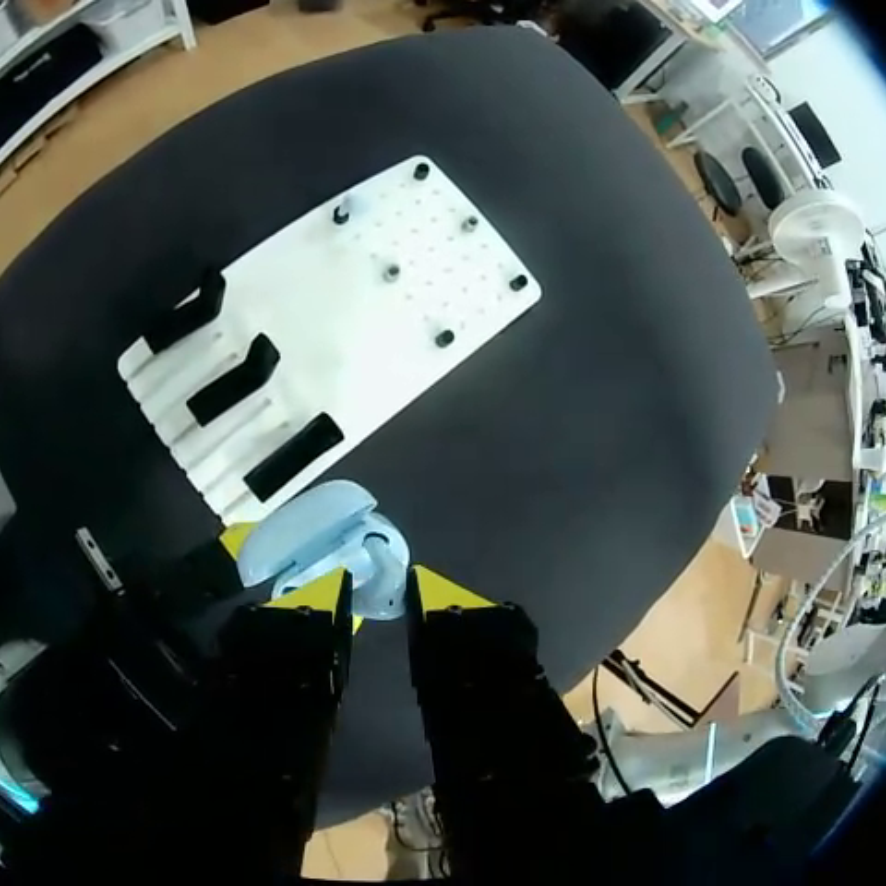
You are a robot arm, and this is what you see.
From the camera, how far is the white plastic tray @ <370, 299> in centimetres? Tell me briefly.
From the lens, the white plastic tray @ <370, 299> is about 26.2 centimetres away.
